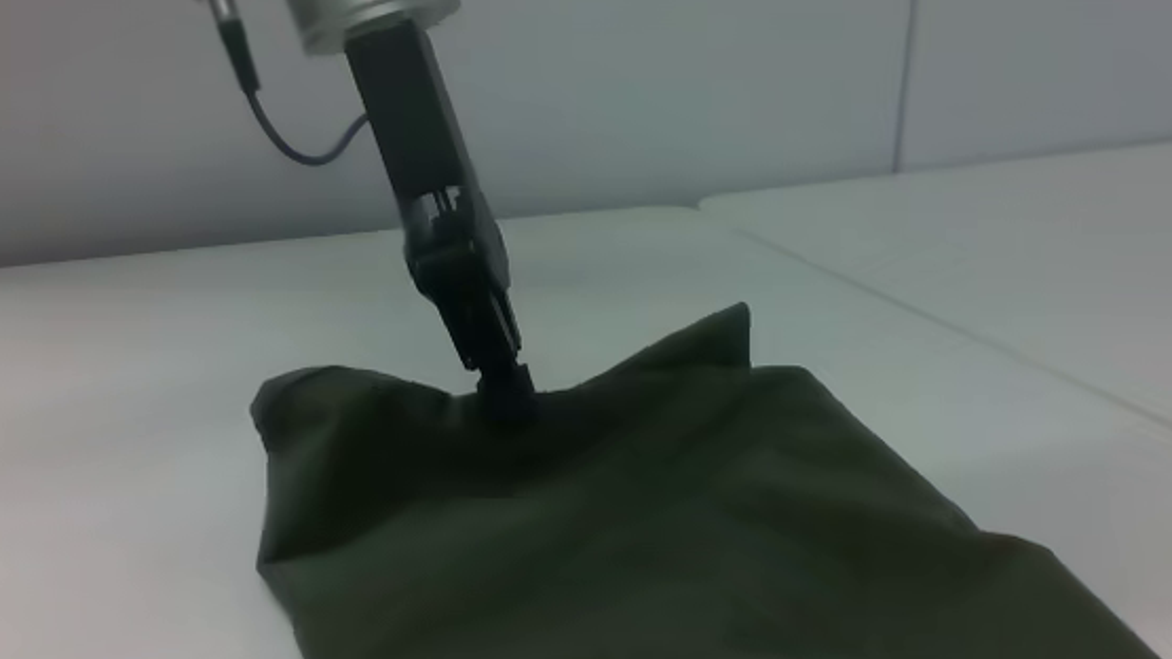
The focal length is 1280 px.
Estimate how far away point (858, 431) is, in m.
0.532
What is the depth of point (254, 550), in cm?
45.1
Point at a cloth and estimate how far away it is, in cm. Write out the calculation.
Location: (645, 558)
Endpoints: (258, 569), (1067, 569)
Span in pixels = 1067 - 258 = 809 px
Real span ≈ 26.6 cm
Depth = focal length * real span / span in pixels = 1280 * 26.6 / 809 = 42.1 cm
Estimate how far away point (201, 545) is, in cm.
45.4
